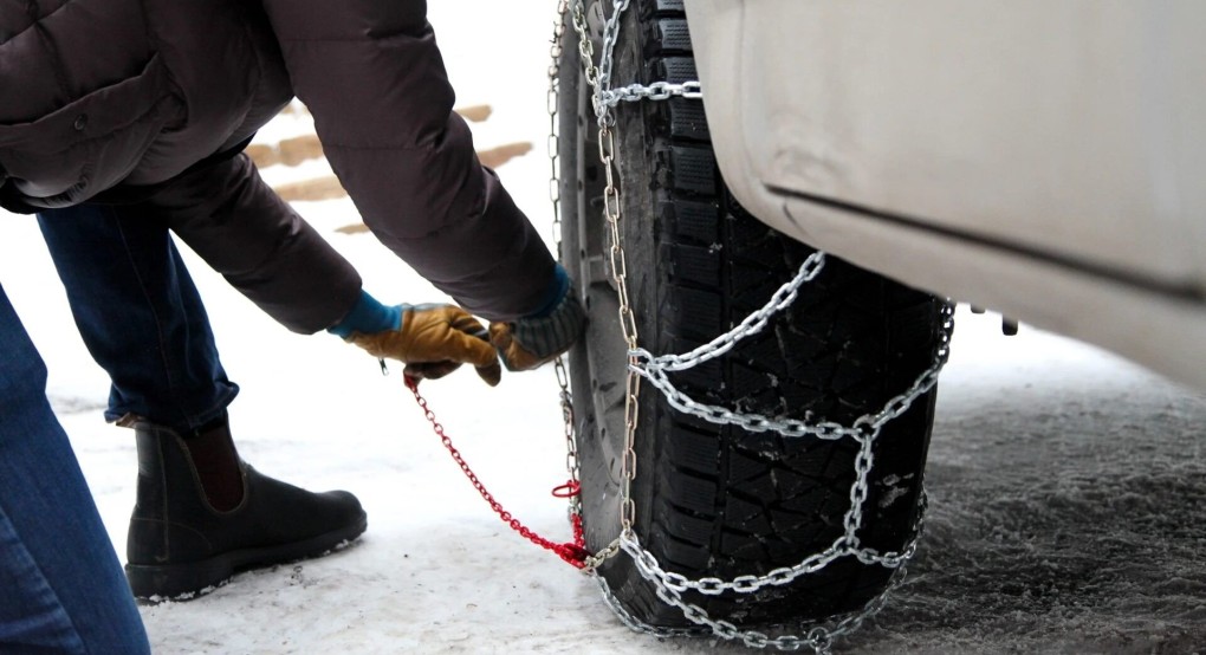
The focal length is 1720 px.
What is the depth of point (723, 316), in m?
1.613
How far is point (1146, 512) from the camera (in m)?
2.047
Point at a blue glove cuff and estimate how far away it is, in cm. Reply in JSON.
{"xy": [368, 317], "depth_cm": 211.8}
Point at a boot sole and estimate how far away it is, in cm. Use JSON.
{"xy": [229, 564], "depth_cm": 209.2}
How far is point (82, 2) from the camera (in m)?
1.606
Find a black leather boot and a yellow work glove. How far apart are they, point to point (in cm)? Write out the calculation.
Black leather boot: at (220, 516), depth: about 209.0 cm
Yellow work glove: at (434, 343), depth: about 214.0 cm
Offset across the image: about 33.0 cm
Depth offset = 214.0 - 209.0 = 5.0 cm
Straight-line distance = sqrt(offset across the image^2 + depth offset^2) = sqrt(33.0^2 + 5.0^2) = 33.4 cm
